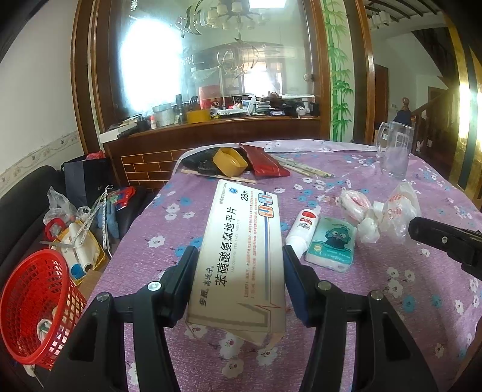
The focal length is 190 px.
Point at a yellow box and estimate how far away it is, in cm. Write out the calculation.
Position in the image: (230, 162)
Opposite edges: (217, 150), (241, 174)
Apparent size = √((241 − 217)² + (174 − 150)²) = 34 px
True size ≈ 7.3 cm
Depth = focal length × true size ÷ apparent size = 190 × 7.3 ÷ 34 = 40.8 cm
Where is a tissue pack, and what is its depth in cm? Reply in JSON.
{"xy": [331, 243], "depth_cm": 19.5}
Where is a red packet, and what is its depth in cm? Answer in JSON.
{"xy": [265, 163], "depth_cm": 40.7}
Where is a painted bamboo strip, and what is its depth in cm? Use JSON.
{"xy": [339, 69], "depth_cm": 67.5}
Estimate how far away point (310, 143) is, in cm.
56.5
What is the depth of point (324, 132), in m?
0.741
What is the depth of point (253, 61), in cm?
72.9
